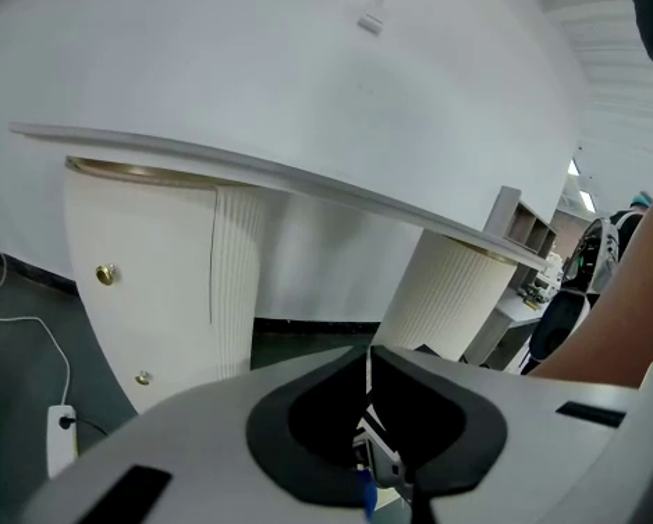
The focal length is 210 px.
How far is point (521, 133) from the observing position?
2.488 feet

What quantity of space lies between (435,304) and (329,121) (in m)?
0.664

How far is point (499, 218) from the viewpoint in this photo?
35.90 inches

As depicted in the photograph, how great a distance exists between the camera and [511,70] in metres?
0.568

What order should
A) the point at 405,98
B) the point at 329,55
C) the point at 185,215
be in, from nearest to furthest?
the point at 185,215
the point at 329,55
the point at 405,98

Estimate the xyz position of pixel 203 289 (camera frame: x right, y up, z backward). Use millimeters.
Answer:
(-189, -43, -312)

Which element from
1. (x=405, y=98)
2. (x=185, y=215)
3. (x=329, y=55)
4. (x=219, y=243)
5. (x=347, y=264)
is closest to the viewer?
(x=185, y=215)

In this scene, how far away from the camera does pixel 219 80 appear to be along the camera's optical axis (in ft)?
1.616

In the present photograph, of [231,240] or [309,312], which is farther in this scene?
[309,312]

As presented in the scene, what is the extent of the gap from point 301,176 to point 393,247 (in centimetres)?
79.9

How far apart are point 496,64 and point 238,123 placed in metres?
1.213

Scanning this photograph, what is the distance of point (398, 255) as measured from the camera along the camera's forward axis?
96.7cm

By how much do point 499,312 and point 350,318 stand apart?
2.464 feet

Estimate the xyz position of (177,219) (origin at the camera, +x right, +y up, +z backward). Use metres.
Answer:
(-0.185, 0.048, -0.238)

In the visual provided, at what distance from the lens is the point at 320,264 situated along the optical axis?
35.04 inches

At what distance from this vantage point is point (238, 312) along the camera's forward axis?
431mm

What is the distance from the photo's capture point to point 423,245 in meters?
0.512

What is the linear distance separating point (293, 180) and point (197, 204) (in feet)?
0.432

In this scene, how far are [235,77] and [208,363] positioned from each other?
0.763 m

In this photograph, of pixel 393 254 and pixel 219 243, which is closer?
pixel 219 243

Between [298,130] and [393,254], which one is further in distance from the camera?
[393,254]

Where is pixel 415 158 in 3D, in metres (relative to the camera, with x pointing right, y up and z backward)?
(0.354, 0.427, -0.742)

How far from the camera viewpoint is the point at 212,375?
415 mm
